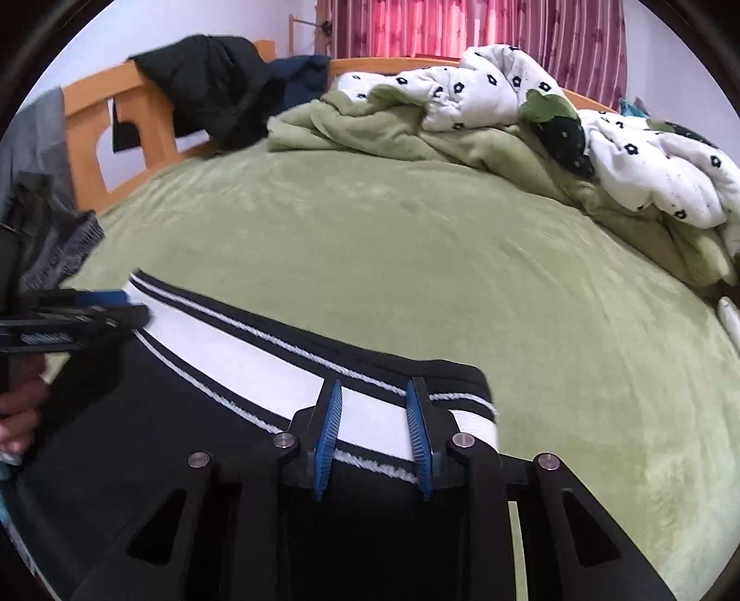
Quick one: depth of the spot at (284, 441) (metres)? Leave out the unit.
0.08

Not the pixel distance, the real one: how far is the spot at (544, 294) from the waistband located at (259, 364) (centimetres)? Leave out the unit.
25

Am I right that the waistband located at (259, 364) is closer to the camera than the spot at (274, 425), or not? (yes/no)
No.

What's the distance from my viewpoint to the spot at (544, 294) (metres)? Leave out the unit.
0.24

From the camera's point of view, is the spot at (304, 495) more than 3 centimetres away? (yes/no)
Yes.

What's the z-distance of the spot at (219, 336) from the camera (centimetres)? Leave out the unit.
15

